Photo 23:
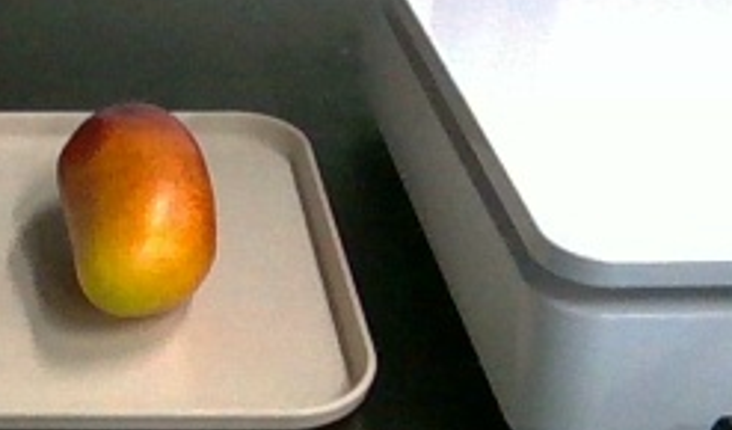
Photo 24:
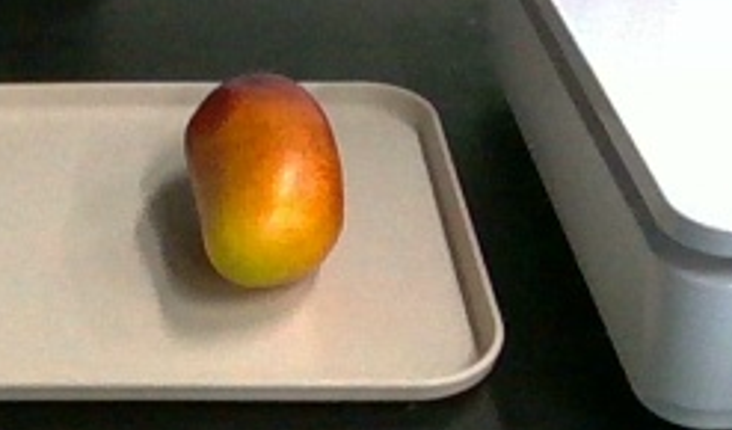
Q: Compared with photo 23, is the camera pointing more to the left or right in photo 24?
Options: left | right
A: left
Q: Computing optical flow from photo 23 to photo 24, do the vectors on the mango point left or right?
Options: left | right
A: right
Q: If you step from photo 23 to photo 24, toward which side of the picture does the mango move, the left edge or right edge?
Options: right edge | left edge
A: right edge
